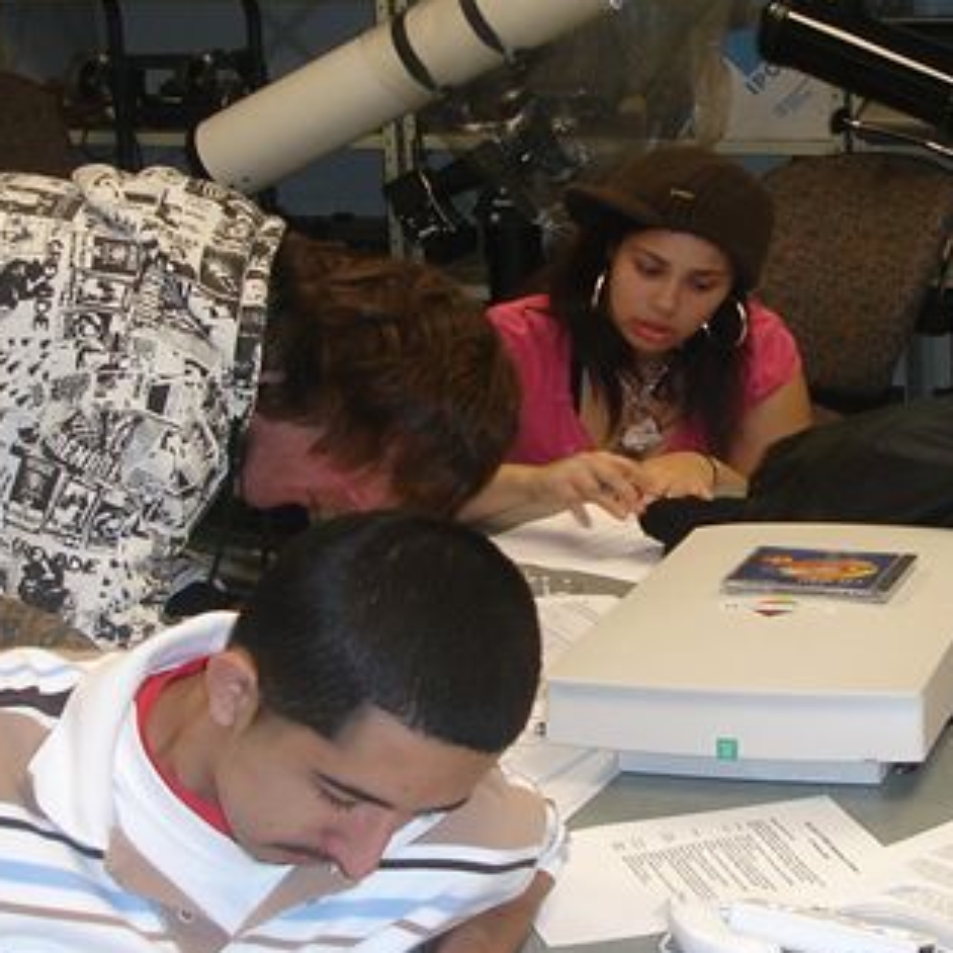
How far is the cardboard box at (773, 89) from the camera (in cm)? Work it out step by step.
Edge pixels: (728, 93), (841, 93)
Physical span ~ 22.2 cm
Span in the image = 841 - 728 = 113 px
Focal length ~ 2390 px
Distance = focal length * physical span / span in the image = 2390 * 22.2 / 113 = 469.5 cm
